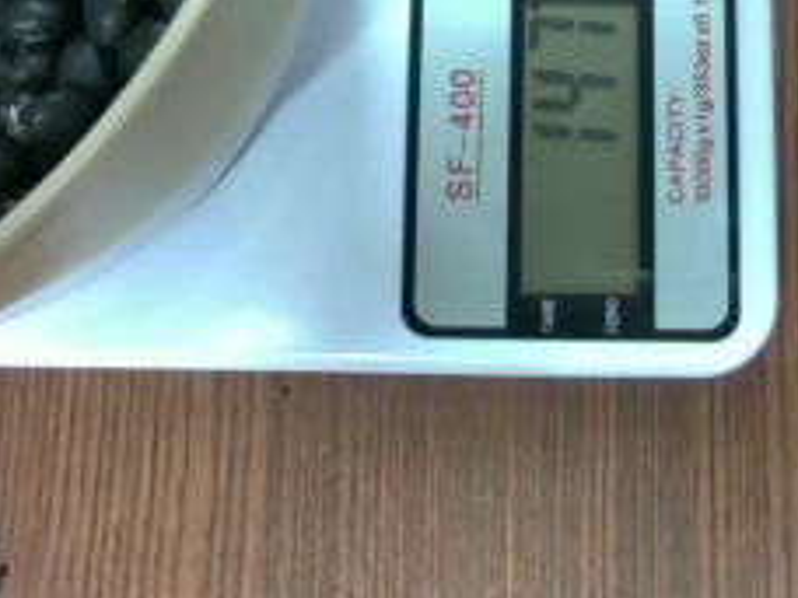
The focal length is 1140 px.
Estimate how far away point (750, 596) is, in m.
0.198
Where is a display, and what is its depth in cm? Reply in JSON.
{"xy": [582, 29], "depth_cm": 19.6}
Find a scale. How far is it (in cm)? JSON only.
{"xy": [488, 211], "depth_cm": 19.1}
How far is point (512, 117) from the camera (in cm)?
19.4
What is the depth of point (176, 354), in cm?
19.0
